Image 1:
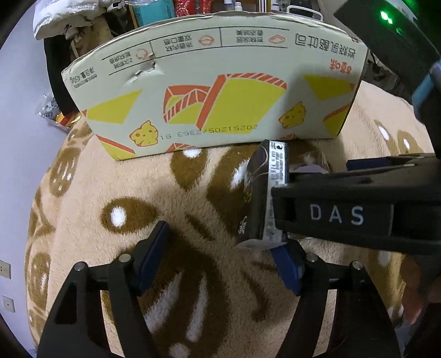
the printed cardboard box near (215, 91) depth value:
10.4 cm
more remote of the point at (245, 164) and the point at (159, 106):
the point at (245, 164)
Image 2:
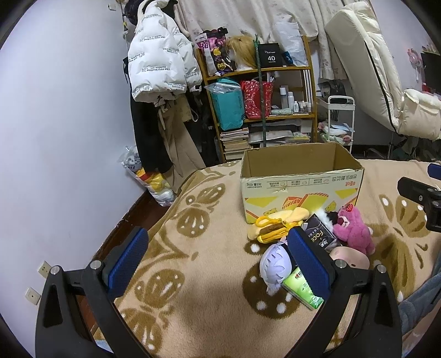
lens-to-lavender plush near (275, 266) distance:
20.1 cm
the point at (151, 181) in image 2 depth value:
108.5 cm
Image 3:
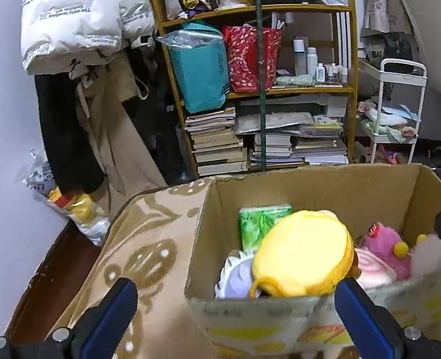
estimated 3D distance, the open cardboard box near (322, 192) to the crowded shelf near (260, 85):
64.1 cm
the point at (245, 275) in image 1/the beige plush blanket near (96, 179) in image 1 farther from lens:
the beige plush blanket near (96, 179) in image 1
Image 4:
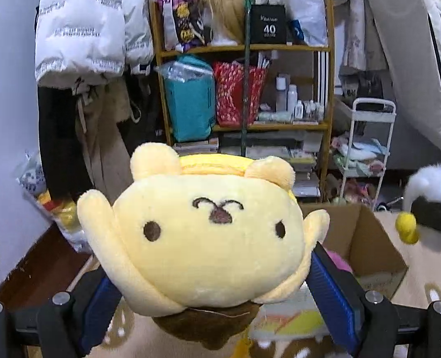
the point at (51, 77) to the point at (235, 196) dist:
68.9 cm
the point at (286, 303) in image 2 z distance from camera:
19.6 cm
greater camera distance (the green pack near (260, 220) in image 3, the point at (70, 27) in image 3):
the point at (70, 27) in image 3
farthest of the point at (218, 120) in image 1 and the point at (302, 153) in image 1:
the point at (302, 153) in image 1
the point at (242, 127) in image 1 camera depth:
13.3 cm
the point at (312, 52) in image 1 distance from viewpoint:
7.6 cm
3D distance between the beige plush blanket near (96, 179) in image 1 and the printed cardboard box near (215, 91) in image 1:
15.6 cm
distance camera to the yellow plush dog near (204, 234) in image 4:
8.2 cm
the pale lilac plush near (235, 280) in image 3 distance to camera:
20.7 cm
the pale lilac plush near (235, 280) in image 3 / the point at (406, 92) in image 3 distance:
114.3 cm
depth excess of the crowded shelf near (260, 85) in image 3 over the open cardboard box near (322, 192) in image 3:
54.9 cm
